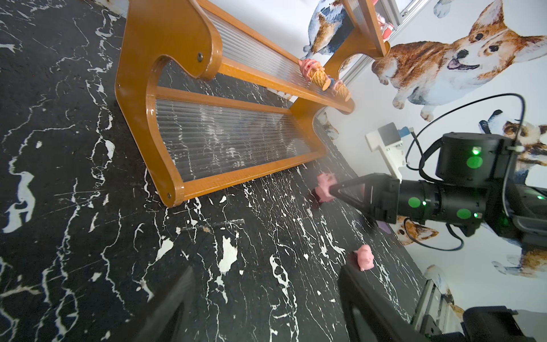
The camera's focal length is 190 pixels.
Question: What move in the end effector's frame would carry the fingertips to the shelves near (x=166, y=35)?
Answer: left 3.7 inches; up 4.3 inches; forward 5.7 inches

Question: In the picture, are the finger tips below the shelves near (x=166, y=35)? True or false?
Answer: true

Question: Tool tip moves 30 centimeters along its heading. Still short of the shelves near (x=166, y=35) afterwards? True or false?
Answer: false

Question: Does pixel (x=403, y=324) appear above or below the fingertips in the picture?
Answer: below

